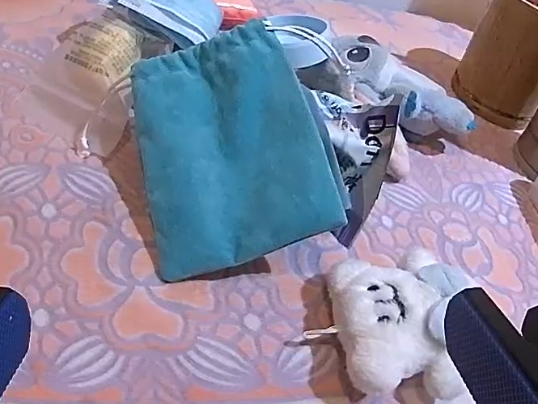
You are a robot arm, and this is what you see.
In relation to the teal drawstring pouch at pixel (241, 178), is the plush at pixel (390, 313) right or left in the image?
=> Right
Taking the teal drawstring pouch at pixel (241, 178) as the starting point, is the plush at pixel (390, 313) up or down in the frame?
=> Down
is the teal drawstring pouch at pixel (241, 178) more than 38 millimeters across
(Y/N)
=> Y
